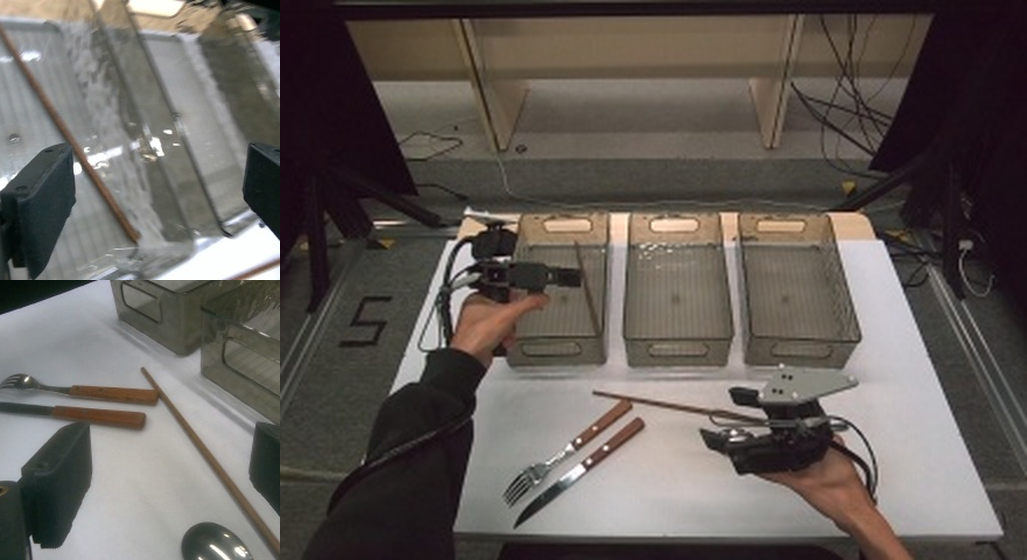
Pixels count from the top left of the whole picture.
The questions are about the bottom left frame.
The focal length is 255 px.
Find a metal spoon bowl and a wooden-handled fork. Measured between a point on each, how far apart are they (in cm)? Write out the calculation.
Metal spoon bowl: at (216, 544), depth ≈ 16.9 cm
Wooden-handled fork: at (76, 390), depth ≈ 27.6 cm
Gap across the image ≈ 16.9 cm
Depth gap = 27.6 - 16.9 = 10.7 cm
Total distance = sqrt(gap across the image^2 + depth gap^2) = sqrt(16.9^2 + 10.7^2) = 20.0 cm
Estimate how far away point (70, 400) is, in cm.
27.7
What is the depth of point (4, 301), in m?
1.077
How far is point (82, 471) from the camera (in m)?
0.087
